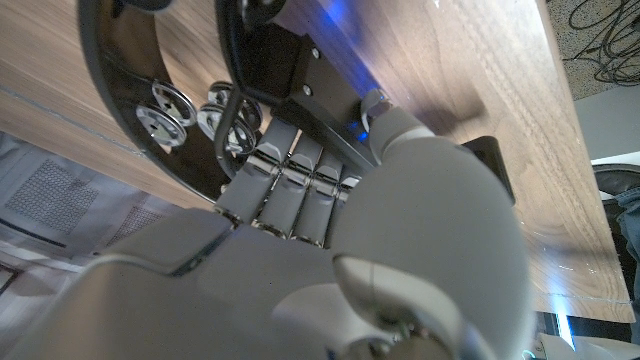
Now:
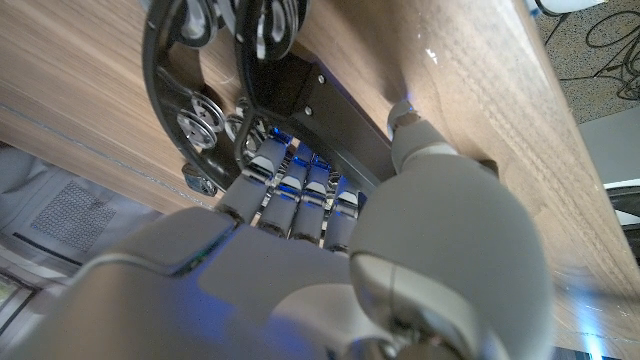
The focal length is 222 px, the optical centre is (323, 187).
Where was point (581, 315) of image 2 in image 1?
[553, 275]
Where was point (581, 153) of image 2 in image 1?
[567, 104]
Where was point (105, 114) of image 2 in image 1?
[85, 77]
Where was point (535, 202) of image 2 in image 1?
[522, 159]
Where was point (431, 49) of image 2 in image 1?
out of view
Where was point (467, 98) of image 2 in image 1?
[465, 46]
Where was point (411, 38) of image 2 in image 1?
out of view
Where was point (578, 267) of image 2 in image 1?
[555, 226]
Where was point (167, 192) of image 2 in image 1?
[154, 168]
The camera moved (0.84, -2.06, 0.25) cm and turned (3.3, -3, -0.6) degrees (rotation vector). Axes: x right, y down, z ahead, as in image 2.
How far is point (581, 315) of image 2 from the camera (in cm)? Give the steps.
In image 1: (553, 275)
Lens distortion: small, but non-square pixels can throw off triangulation
Estimated depth ≈ 35.2 cm
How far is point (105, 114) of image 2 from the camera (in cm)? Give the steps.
In image 1: (85, 77)
Lens distortion: small, but non-square pixels can throw off triangulation
Estimated depth ≈ 25.7 cm
